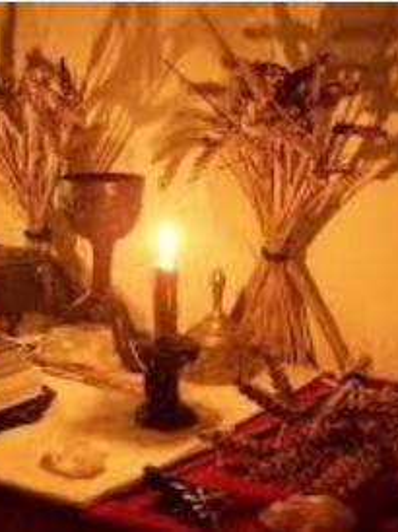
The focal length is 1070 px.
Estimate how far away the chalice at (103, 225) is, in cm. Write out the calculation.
Endpoints: (127, 172), (125, 366)
Physical size ~ 30.6 cm
Apparent size = sqrt((127 - 125)**2 + (366 - 172)**2) = 194 px
Depth = focal length * physical size / apparent size = 1070 * 30.6 / 194 = 168.8 cm
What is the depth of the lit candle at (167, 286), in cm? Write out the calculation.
Endpoints: (164, 222), (165, 336)
Physical size ~ 14.3 cm
Apparent size = sqrt((165 - 164)**2 + (336 - 222)**2) = 114 px
Depth = focal length * physical size / apparent size = 1070 * 14.3 / 114 = 134.2 cm
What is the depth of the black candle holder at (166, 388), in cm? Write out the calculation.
Endpoints: (170, 335), (166, 430)
Physical size ~ 12.1 cm
Apparent size = sqrt((170 - 166)**2 + (430 - 335)**2) = 95 px
Depth = focal length * physical size / apparent size = 1070 * 12.1 / 95 = 136.3 cm
